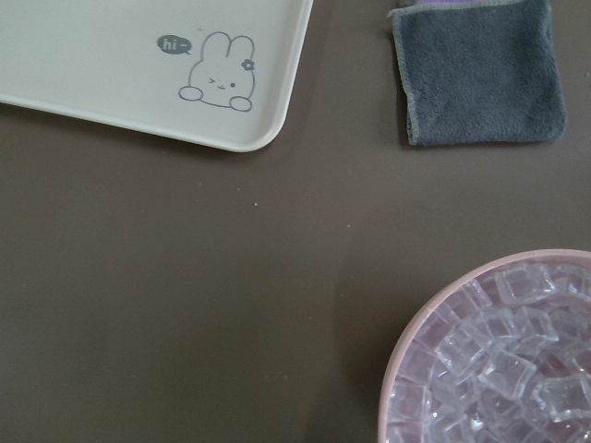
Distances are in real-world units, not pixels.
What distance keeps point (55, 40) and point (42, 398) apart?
28.4 cm

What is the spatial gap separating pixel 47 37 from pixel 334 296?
1.039 feet

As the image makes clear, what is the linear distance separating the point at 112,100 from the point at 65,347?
0.197 m

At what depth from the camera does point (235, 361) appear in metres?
0.323

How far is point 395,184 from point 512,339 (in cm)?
13.8

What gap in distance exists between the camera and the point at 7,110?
13.59 inches

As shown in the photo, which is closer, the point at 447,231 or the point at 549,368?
the point at 549,368

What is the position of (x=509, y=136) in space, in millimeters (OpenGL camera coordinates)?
(166, 66, -334)

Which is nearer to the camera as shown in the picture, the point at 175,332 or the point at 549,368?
the point at 549,368

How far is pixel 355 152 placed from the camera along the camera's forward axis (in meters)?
0.343

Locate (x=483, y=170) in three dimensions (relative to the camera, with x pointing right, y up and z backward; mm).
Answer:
(150, 40, -342)

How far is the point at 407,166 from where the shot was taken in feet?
1.123

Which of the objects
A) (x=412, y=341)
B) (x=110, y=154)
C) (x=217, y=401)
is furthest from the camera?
(x=110, y=154)

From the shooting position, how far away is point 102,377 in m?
0.321

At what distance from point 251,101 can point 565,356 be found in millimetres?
287

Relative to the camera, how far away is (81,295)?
328 millimetres

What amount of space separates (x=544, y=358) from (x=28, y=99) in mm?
423

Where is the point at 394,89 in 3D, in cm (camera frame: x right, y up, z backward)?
(8.1, 10.8, -35.0)

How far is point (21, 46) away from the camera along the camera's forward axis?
0.350m

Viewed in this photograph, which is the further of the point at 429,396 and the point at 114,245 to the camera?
the point at 114,245

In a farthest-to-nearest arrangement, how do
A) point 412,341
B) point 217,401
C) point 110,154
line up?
point 110,154, point 217,401, point 412,341

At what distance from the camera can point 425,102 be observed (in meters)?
0.335

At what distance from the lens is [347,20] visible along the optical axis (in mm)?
357
